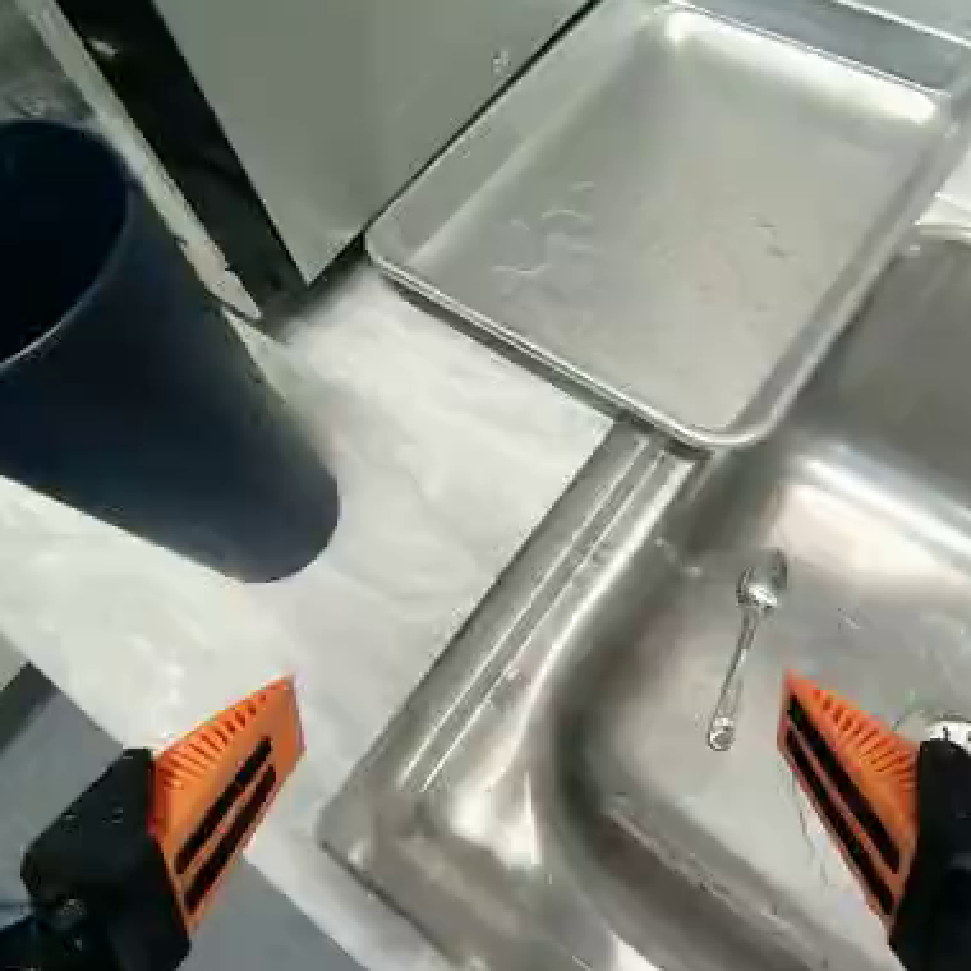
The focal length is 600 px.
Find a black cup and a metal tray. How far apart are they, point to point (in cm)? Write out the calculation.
Black cup: at (3, 302), depth: about 18.6 cm
Metal tray: at (673, 208), depth: about 33.9 cm
Gap across the image: about 27.1 cm
Depth gap = 33.9 - 18.6 = 15.3 cm
Total distance = sqrt(gap across the image^2 + depth gap^2) = sqrt(27.1^2 + 15.3^2) = 31.1 cm
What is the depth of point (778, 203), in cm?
33.5
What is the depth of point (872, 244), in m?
0.31
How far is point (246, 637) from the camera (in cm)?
27.3
